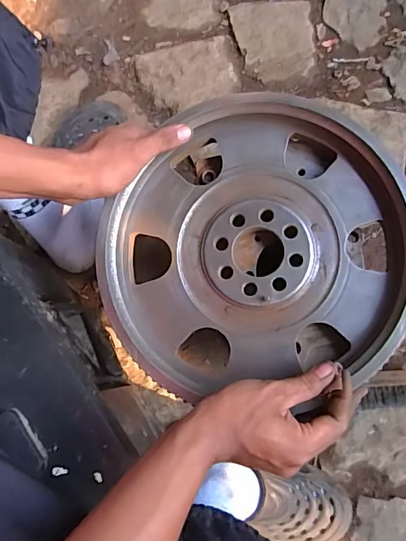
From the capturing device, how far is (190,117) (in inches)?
17.94

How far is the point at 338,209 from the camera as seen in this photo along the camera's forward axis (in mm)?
453

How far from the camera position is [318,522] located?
60.4cm

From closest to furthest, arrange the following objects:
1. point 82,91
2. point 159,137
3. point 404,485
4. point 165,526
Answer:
point 165,526, point 159,137, point 404,485, point 82,91

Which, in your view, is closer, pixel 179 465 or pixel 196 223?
pixel 179 465

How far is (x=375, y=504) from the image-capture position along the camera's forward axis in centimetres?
63.6

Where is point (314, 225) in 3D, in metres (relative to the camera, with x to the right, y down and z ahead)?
(0.114, -0.046, 0.454)

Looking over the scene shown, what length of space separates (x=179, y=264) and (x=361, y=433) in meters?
0.413

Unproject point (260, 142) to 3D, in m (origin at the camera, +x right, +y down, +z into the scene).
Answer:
(0.060, -0.133, 0.467)

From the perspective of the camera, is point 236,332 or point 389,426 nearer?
point 236,332

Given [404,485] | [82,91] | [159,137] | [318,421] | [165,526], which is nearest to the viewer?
[165,526]

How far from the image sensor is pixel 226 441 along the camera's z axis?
365mm

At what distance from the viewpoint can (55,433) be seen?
0.465 metres

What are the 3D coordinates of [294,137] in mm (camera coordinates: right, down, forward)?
(100, -145, 487)

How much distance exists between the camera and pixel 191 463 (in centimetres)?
34.6

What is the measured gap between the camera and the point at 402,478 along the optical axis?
0.649 meters

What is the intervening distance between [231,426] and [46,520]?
0.521ft

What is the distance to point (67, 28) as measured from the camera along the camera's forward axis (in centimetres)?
82.3

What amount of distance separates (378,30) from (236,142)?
52.2 centimetres

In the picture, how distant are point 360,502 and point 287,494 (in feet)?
0.476

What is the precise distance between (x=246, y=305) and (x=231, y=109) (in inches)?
7.79

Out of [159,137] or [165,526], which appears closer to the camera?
[165,526]

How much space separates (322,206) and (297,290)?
0.090m
